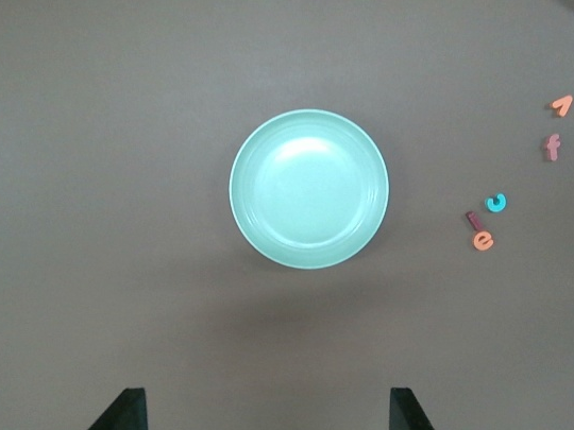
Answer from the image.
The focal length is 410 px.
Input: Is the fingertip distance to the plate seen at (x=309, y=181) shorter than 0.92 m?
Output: yes
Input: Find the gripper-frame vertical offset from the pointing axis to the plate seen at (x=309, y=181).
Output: up 0.107 m
